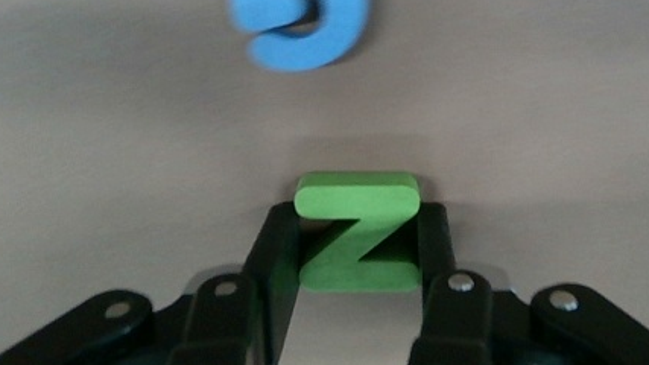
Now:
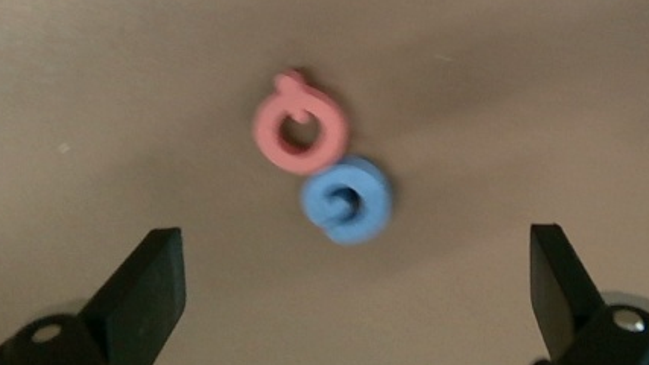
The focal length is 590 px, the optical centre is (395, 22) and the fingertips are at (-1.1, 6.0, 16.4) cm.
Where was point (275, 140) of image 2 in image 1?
out of view
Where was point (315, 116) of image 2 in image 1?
out of view
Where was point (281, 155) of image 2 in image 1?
out of view
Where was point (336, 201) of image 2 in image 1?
out of view
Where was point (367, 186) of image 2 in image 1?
out of view
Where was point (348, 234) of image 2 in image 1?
[285, 56]
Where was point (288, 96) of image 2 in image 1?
out of view
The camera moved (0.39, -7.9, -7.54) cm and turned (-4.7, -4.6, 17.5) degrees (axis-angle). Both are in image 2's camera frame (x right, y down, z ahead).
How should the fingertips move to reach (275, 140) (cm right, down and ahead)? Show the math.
In image 1: out of view, so can't triangulate
Estimated depth ≈ 21.6 cm
Right of the camera = (x − centre x) × depth / focal length = (275 − 395) × 21.6 / 590 = -4.4 cm
Down from the camera = (y − centre y) × depth / focal length = (140 − 22) × 21.6 / 590 = 4.3 cm
Offset = (right, down, depth) − fingertips = (-4.4, 4.3, 21.6) − (-1.1, 6.0, 16.4) = (-3.3, -1.7, 5.2) cm
Between the fingers? no
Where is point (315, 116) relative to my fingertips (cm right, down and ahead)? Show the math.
In image 1: out of view, so can't triangulate
Estimated depth ≈ 22.0 cm
Right of the camera = (x − centre x) × depth / focal length = (315 − 395) × 22.0 / 590 = -3.0 cm
Down from the camera = (y − centre y) × depth / focal length = (116 − 22) × 22.0 / 590 = 3.5 cm
Offset = (right, down, depth) − fingertips = (-3.0, 3.5, 22.0) − (-1.1, 6.0, 16.4) = (-1.9, -2.5, 5.6) cm
Between the fingers? no
